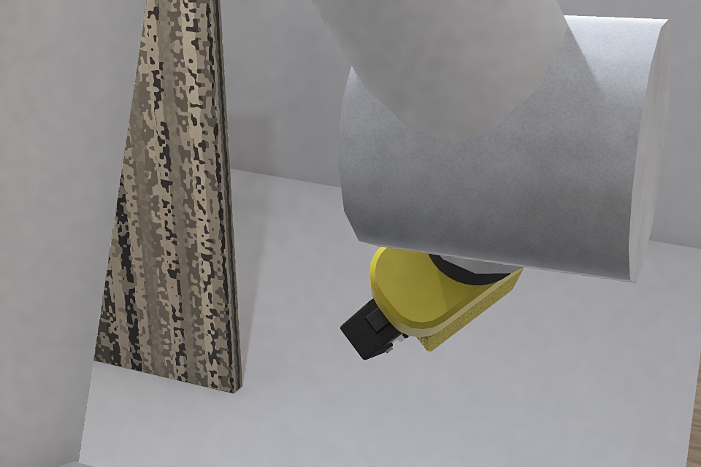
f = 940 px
Between point (138,393) and point (104,107), the lens is nearest to point (104,107).
The range from the camera to point (604,433) is 2.3 m.
Seen from the camera, point (355,71) lies at a depth of 0.3 m.
Between point (383,359) and point (445,300), the one that comes first in depth is point (445,300).
Point (562,407) lies at roughly 2.4 m from the camera.
